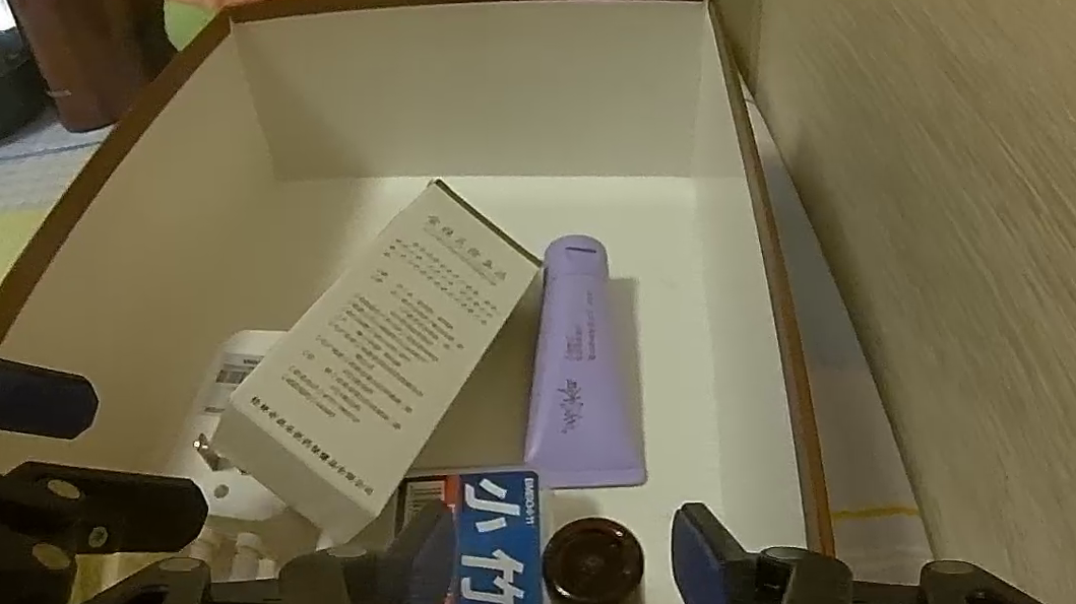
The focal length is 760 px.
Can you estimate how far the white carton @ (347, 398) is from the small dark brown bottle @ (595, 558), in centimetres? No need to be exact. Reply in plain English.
The estimated distance from the white carton @ (347, 398) to the small dark brown bottle @ (595, 558) is 11 centimetres.
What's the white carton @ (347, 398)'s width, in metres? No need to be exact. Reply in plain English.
The white carton @ (347, 398) measures 0.06 metres across.
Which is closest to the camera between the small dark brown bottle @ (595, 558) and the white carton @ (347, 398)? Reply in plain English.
Between the white carton @ (347, 398) and the small dark brown bottle @ (595, 558), the nearer to the camera turns out to be the small dark brown bottle.
